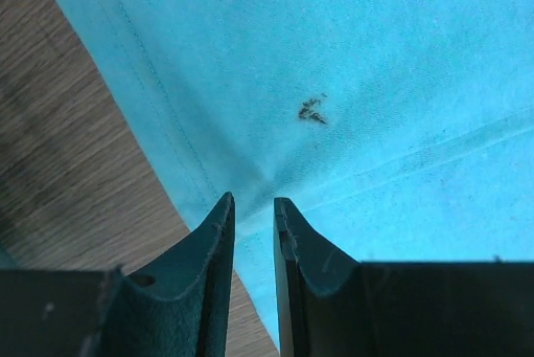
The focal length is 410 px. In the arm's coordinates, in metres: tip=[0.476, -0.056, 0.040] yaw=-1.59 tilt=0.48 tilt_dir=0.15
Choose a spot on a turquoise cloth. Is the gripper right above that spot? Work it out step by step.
Turquoise cloth: at (381, 62)
Where the gripper would land: (261, 177)
Offset right in the picture ~ 0.043 m
Offset up in the picture ~ 0.048 m
Picture right, in the arm's axes = (cos(yaw), sin(yaw)) = (cos(-1.59), sin(-1.59)) = (-0.019, -1.000)
Picture up, in the arm's axes = (-sin(yaw), cos(yaw)) = (1.000, -0.019)
Move = offset right * picture right + offset up * picture up = 0.043 * (-0.019, -1.000) + 0.048 * (1.000, -0.019) = (0.047, -0.044) m
New position = tip + move = (0.476, -0.056) + (0.047, -0.044) = (0.523, -0.100) m
Length of the move = sqrt(0.047**2 + (-0.044)**2) = 0.064 m
Lined up (within 0.02 m)? 0.064 >= 0.02, so no
